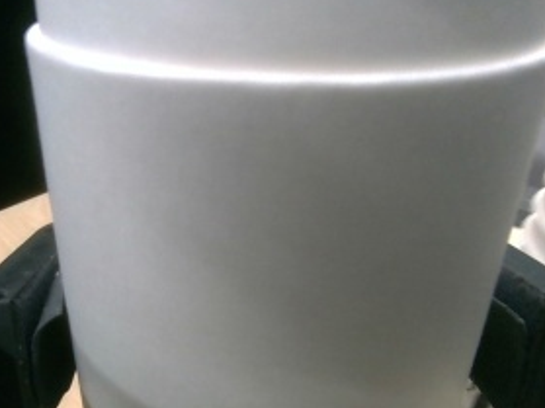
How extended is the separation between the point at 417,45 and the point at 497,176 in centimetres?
1.9

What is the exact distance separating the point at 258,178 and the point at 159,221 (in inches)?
0.47

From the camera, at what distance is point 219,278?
0.046 metres

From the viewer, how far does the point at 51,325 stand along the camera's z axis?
6.4 centimetres

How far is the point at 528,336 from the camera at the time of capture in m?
0.074

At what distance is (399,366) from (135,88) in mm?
46

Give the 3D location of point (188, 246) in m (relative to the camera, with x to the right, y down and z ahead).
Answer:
(-0.009, 0.005, 0.045)

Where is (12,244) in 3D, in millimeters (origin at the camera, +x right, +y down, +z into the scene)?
(-293, 46, 444)

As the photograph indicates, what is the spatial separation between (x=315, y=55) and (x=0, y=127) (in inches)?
39.38

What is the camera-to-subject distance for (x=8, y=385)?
61 millimetres

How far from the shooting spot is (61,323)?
0.217ft

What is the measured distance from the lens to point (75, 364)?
72 millimetres

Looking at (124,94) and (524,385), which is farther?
(524,385)

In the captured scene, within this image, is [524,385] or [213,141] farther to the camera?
[524,385]

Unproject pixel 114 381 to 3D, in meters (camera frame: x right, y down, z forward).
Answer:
(-0.023, 0.025, 0.058)

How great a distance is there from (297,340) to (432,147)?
2.5 cm

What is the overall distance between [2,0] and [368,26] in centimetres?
100.4

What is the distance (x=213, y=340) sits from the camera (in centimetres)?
5.0

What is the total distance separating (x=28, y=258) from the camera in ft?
0.238

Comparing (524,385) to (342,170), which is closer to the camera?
(342,170)

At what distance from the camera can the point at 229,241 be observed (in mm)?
44
